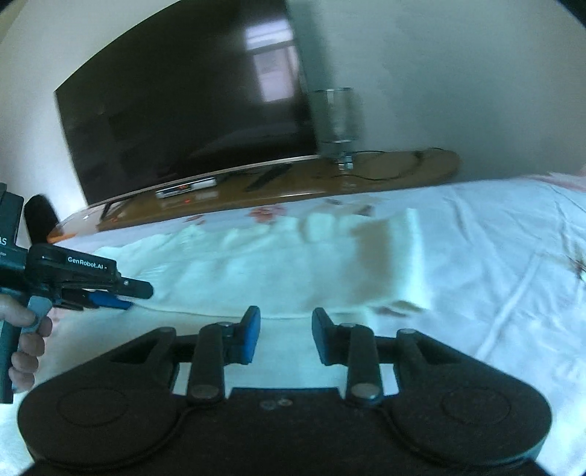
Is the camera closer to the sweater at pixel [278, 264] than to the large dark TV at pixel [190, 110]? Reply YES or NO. YES.
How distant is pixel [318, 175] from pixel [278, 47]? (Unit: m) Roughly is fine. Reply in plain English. distance from pixel [278, 47] to pixel [318, 175] is roughly 0.43 m
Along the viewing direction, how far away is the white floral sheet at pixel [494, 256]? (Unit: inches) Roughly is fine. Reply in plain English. The distance from the camera to the white floral sheet at pixel [494, 256] is 8 in.
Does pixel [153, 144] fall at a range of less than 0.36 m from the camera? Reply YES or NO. NO.
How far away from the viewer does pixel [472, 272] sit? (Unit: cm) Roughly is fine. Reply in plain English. The z-distance from the camera to pixel [472, 272] is 21 cm.
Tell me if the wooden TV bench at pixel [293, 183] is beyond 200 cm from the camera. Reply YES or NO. NO.
